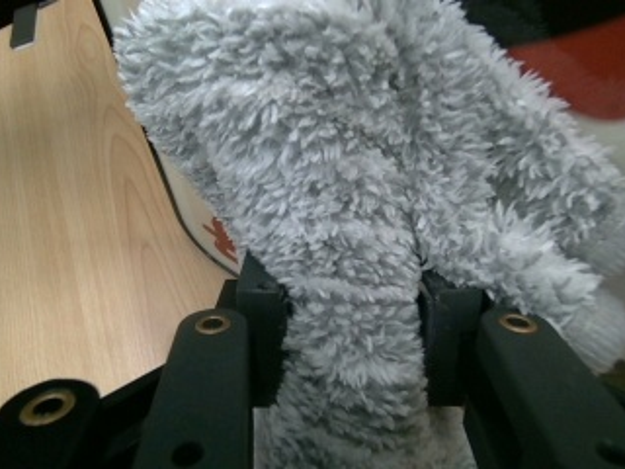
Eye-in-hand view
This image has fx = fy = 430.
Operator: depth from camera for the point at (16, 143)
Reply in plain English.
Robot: 30.2 cm from the camera.
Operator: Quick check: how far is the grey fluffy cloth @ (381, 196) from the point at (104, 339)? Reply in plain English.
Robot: Estimated: 20.8 cm.
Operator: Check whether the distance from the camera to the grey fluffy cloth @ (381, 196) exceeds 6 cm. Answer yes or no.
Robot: yes
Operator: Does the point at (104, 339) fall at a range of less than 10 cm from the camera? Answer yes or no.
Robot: no
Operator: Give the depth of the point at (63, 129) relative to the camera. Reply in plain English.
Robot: That's 29.8 cm.
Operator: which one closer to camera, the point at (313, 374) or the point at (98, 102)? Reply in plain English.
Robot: That would be the point at (313, 374).
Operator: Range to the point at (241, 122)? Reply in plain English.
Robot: Around 7.7 cm.
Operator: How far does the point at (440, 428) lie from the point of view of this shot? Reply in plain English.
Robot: Roughly 8.4 cm.
